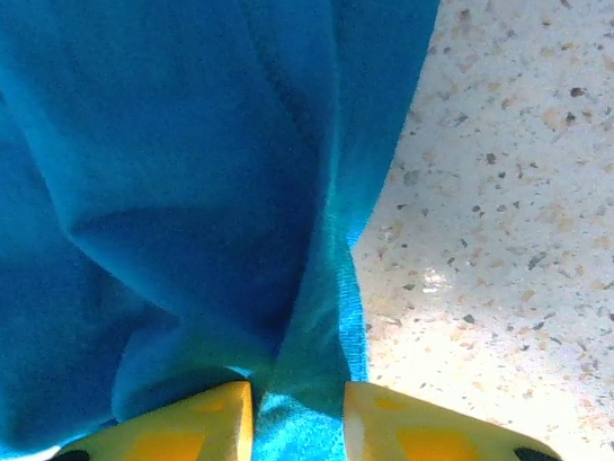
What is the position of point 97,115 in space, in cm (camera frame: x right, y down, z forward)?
(-4.1, -2.3, 8.5)

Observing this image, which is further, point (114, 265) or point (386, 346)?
point (386, 346)

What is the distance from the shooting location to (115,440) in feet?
0.216

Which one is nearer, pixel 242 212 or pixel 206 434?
pixel 206 434

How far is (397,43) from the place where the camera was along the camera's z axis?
93mm

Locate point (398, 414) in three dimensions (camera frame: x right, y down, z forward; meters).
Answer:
(0.016, 0.031, 0.075)

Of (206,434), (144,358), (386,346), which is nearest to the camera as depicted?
(206,434)

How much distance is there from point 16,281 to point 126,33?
0.201 feet

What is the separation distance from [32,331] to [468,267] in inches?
4.14

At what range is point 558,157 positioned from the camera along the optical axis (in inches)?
3.92

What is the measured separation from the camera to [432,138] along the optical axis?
0.327 ft

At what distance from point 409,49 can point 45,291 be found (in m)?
0.098

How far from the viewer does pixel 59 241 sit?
9.8 cm

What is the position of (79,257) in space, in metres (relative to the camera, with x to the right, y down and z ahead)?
(-0.053, 0.006, 0.100)

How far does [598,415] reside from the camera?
11.9 cm

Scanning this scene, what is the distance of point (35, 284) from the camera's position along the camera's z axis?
99 mm

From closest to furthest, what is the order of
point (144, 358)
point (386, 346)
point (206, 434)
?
1. point (206, 434)
2. point (144, 358)
3. point (386, 346)

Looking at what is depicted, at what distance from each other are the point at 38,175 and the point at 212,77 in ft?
0.145

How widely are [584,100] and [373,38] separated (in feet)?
0.154

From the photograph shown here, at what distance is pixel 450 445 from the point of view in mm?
71

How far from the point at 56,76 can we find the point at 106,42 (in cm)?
1.2

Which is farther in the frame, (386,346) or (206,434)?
(386,346)

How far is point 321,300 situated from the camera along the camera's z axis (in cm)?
9.8
